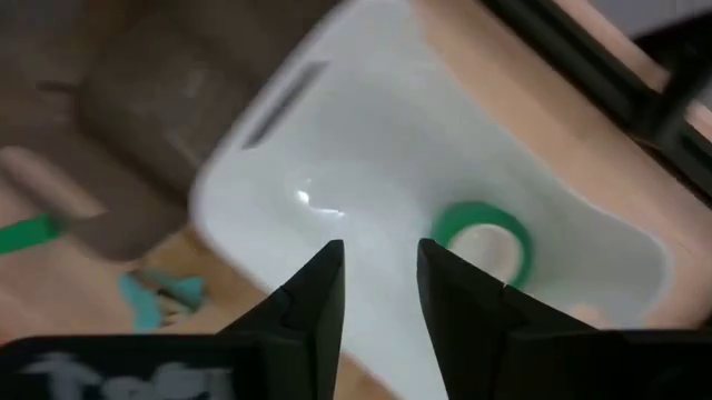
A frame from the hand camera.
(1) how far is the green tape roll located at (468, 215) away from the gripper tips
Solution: approx. 0.153 metres
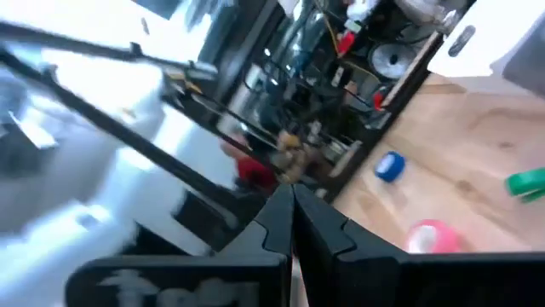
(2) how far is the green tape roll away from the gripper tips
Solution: approx. 0.283 metres
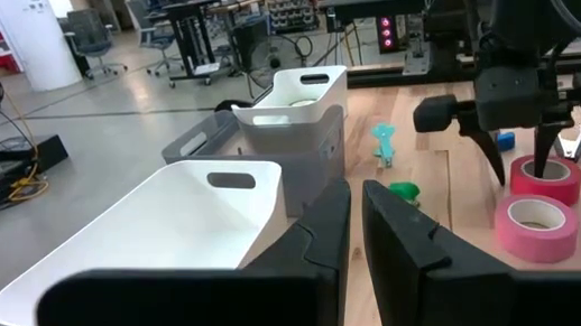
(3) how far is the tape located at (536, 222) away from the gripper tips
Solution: approx. 0.292 metres
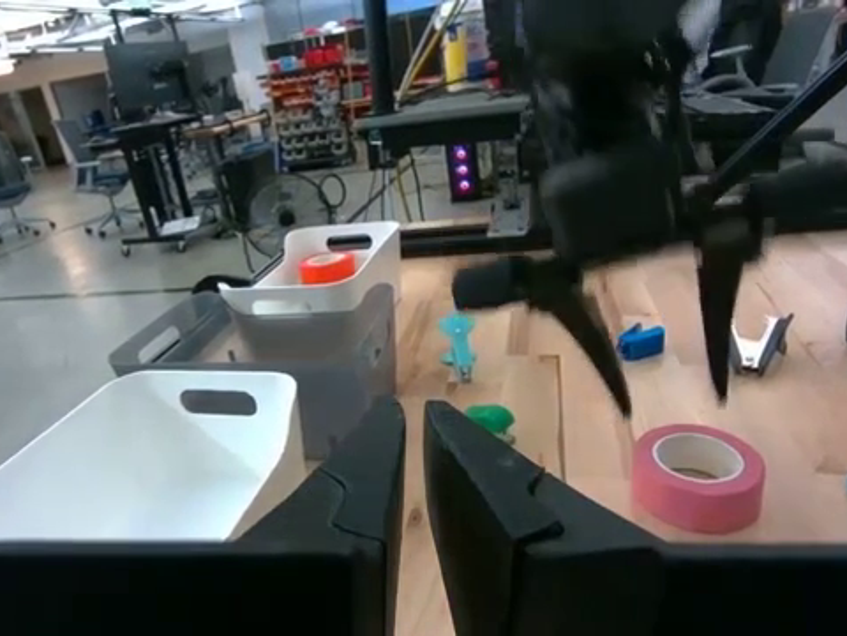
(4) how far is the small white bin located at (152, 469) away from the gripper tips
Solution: approx. 0.362 metres
